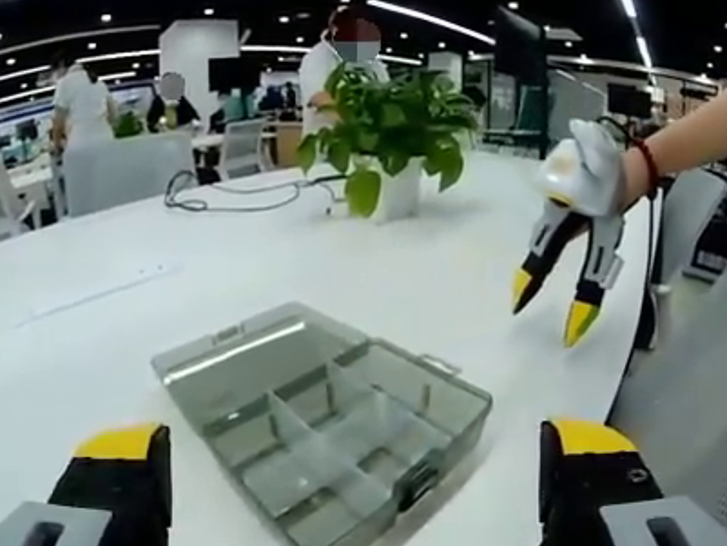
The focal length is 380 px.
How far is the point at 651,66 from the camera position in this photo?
401.0 cm

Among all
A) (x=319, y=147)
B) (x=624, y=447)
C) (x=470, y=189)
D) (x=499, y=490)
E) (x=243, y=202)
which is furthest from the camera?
(x=470, y=189)

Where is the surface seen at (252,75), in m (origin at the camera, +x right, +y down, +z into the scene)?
(-1.143, -2.053, 3.484)

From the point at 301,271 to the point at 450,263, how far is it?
21.8 centimetres

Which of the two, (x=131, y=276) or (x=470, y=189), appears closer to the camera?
(x=131, y=276)

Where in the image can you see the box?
(327, 434)

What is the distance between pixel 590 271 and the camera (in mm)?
310

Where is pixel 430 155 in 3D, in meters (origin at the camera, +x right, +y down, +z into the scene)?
(0.126, -0.218, 0.681)

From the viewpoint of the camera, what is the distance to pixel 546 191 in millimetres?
295

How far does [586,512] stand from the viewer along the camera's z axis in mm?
62

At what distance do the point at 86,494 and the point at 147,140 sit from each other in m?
1.252

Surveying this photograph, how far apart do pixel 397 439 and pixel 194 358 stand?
0.184 metres

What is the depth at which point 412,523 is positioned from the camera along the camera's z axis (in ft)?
0.653

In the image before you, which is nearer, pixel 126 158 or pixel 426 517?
pixel 426 517

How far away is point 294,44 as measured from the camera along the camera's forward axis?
5222mm

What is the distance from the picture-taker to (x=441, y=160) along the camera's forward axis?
0.681 m

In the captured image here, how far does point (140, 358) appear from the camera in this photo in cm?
34.0

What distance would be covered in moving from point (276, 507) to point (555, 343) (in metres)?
0.313
